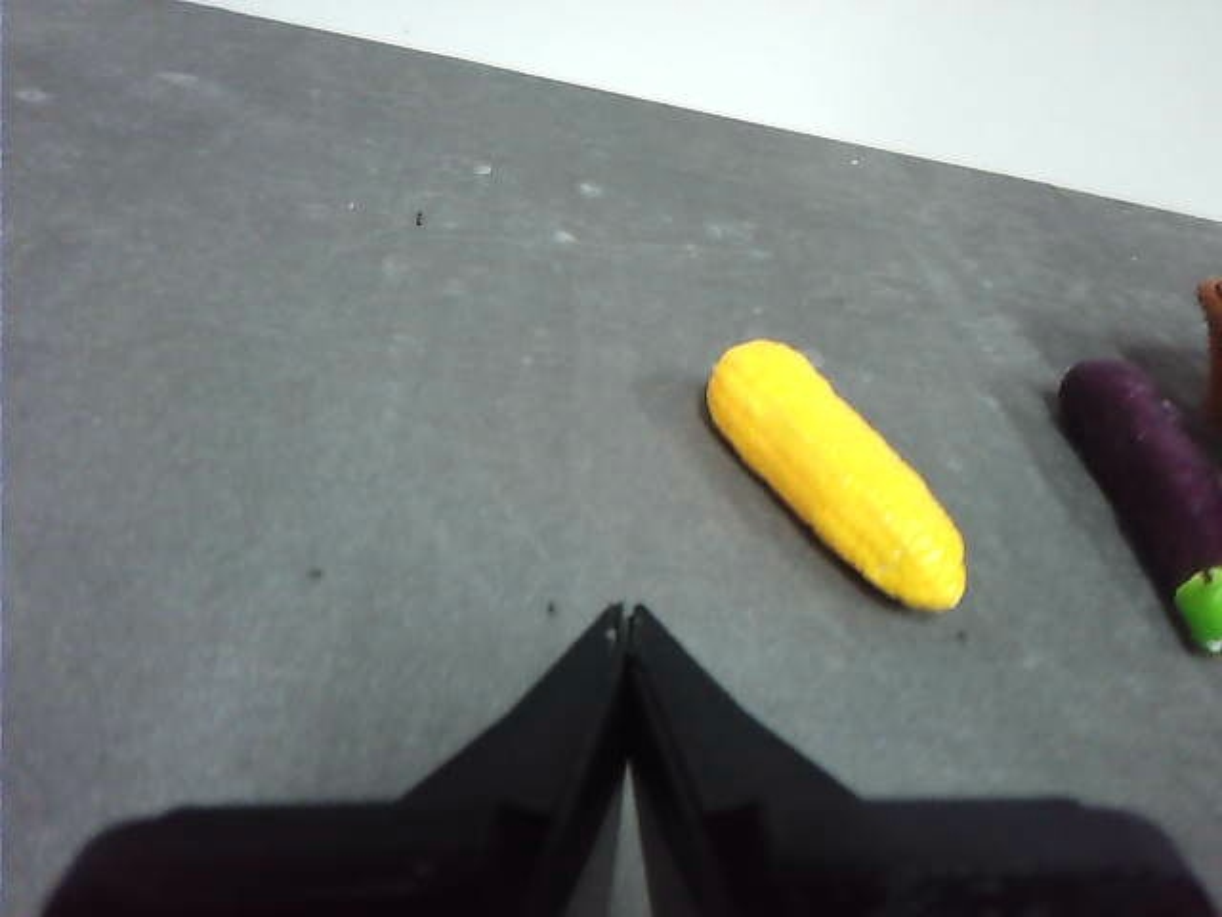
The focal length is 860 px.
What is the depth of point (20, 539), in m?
0.250
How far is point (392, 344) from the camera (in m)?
0.364
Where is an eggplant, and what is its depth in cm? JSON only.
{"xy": [1156, 484], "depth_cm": 36.9}
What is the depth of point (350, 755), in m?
0.223
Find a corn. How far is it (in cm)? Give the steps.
Location: (835, 472)
Endpoints: (721, 355), (959, 601)
Apparent size = sqrt((959 - 721)^2 + (601 - 355)^2) = 342 px
Actual size: about 13.3 cm
Distance from the camera = focal length * actual size / apparent size = 860 * 13.3 / 342 = 33.4 cm
